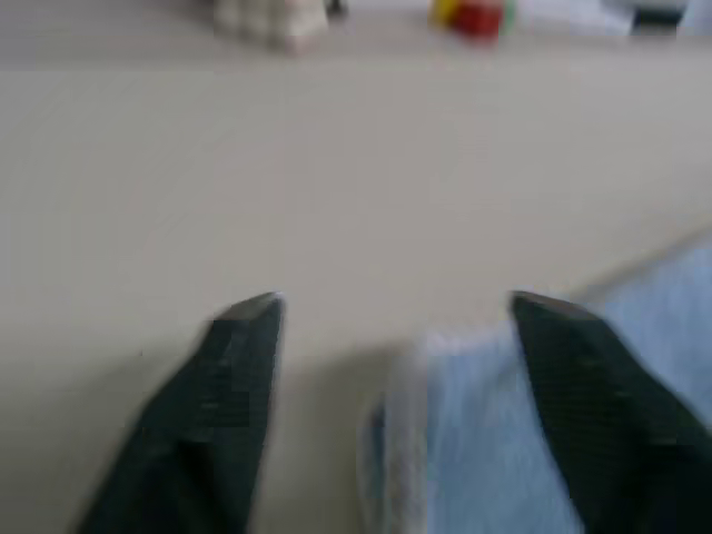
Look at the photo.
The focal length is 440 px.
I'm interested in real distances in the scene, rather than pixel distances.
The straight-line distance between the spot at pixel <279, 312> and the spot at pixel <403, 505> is 53 millimetres.
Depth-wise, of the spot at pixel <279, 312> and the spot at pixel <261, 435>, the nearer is the spot at pixel <261, 435>.
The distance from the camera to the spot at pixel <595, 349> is 71 millimetres.
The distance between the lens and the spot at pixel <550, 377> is 82 millimetres.
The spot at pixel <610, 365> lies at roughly 68 millimetres from the camera.
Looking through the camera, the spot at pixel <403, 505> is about 100 millimetres away.
